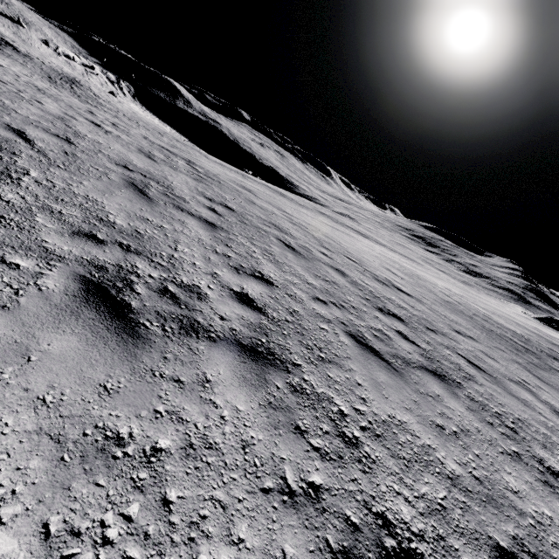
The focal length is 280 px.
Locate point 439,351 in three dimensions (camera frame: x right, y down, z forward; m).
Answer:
(3.86, 1.74, 6.73)

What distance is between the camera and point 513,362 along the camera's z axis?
9359 mm

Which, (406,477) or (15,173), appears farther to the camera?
(15,173)

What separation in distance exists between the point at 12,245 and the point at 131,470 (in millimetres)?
2729

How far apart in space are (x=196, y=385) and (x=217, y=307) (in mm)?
1397

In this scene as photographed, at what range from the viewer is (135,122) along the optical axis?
43531 millimetres

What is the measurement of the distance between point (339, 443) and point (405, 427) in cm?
128

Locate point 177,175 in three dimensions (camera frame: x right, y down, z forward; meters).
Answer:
(-3.26, -3.35, 8.96)

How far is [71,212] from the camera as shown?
4090 millimetres

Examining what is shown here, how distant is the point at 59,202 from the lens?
13.7 ft

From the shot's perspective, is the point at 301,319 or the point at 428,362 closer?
the point at 301,319

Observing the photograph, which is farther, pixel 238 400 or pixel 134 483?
pixel 238 400

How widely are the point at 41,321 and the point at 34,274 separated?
700mm

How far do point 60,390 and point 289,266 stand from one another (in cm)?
520

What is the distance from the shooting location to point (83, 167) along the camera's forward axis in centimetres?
572

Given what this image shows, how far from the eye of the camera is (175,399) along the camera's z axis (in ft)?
7.87

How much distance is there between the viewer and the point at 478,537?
269 cm

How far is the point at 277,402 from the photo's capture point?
2934 mm

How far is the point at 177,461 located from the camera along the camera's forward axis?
6.57 feet

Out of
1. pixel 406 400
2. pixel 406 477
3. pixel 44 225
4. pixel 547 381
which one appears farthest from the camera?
pixel 547 381

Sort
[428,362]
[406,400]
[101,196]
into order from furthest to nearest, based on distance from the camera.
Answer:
[428,362] > [101,196] > [406,400]

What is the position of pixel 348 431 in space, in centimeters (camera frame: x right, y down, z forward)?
(75, 167, 305)

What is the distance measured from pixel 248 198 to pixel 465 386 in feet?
32.3
